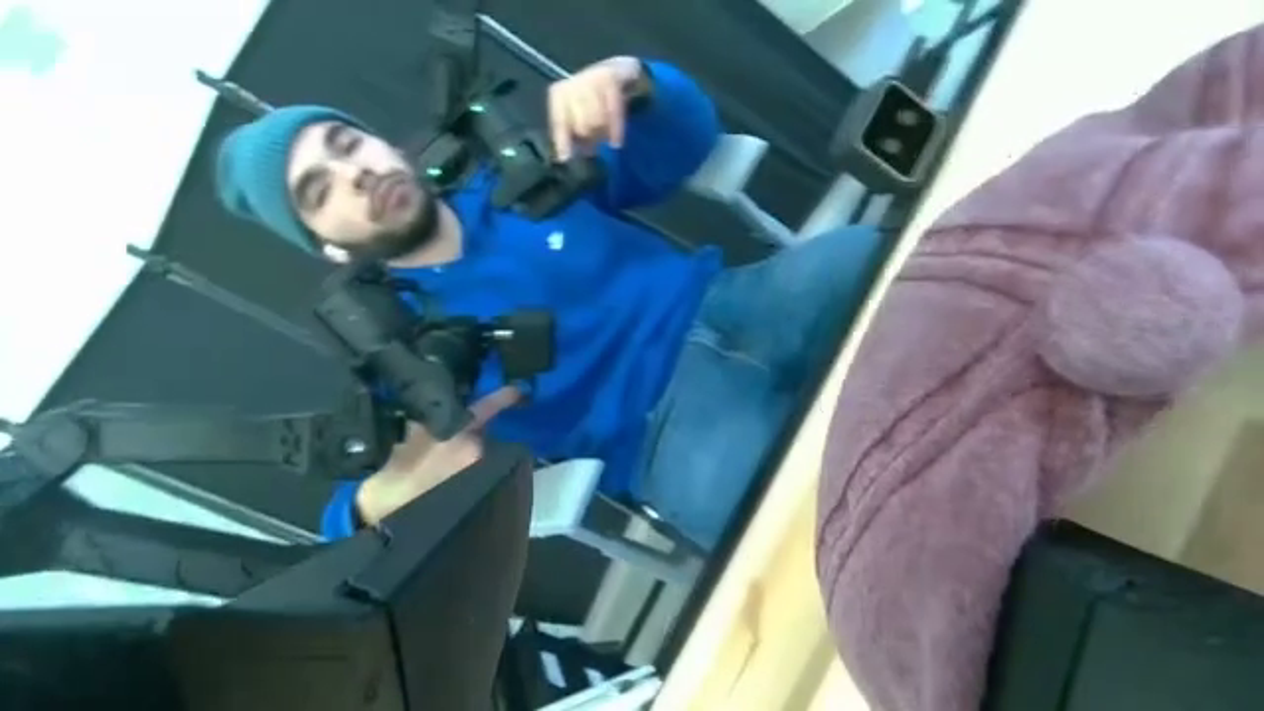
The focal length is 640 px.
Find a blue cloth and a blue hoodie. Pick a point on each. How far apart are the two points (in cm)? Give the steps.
Blue cloth: pixel (783, 305), depth ≈ 81.7 cm
Blue hoodie: pixel (581, 265), depth ≈ 87.6 cm
Offset in the image plane ≈ 26.9 cm
Depth offset = 87.6 - 81.7 = 5.9 cm
Distance = √(offset in the image plane² + depth offset²) = √(26.9² + 5.9²) = 27.5 cm
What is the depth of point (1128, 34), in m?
0.282
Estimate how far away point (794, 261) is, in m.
0.839
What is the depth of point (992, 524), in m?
0.073
